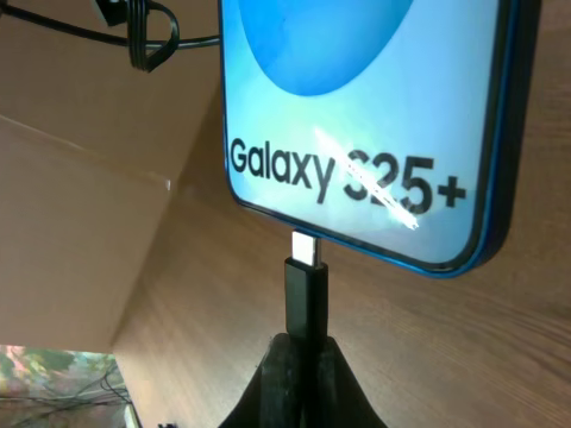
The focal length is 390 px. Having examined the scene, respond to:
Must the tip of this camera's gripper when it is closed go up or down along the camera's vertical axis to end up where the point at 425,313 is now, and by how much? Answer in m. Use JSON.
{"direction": "down", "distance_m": 0.053}

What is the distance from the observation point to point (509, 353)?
27.1 centimetres

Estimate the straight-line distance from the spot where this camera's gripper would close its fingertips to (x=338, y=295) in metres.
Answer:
0.329

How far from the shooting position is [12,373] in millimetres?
2147

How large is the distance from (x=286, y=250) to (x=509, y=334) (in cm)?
28.9

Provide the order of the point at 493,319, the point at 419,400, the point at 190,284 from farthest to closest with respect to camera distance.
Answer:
the point at 190,284 > the point at 419,400 > the point at 493,319

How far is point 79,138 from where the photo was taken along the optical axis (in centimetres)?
75.7

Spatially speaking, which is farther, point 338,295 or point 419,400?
point 338,295

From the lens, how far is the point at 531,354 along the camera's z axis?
260 mm

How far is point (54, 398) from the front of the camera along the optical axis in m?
2.169

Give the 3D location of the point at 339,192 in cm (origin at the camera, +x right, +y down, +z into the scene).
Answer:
(1.0, -0.4, 7.3)

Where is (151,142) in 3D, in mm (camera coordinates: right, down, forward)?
(-276, -150, 821)

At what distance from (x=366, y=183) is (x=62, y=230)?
0.847m

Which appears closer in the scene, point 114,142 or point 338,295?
point 338,295

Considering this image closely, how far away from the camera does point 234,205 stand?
0.647 meters

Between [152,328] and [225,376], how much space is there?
0.888 feet

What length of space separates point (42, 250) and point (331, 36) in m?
0.859

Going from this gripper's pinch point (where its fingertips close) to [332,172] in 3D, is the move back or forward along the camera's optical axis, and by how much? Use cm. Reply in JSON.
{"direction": "back", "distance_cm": 2.0}

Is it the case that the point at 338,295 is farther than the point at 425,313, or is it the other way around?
the point at 338,295

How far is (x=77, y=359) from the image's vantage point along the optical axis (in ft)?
7.500

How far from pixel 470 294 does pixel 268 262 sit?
283mm

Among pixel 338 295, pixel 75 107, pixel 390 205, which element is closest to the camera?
pixel 390 205

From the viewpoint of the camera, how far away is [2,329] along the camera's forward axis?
78.0cm

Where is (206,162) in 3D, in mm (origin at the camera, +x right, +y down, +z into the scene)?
(-157, -104, 786)

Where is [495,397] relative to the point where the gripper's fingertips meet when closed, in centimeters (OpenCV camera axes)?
(14.7, 9.9, 17.5)

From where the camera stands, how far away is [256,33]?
0.087 meters

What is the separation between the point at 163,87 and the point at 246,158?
2.577 feet
